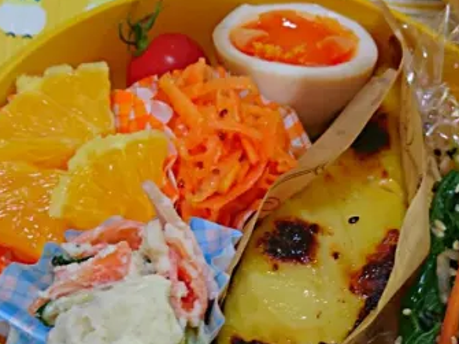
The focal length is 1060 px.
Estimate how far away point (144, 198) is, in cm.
24.4
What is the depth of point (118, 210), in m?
0.242
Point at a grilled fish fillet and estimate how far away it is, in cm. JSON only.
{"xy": [313, 274], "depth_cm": 26.0}
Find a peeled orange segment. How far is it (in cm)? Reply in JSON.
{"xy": [48, 117], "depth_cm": 25.3}
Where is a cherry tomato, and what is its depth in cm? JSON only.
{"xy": [155, 48], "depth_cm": 27.7}
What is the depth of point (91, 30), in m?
0.277
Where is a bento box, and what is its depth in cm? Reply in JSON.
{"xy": [245, 239], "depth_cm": 25.1}
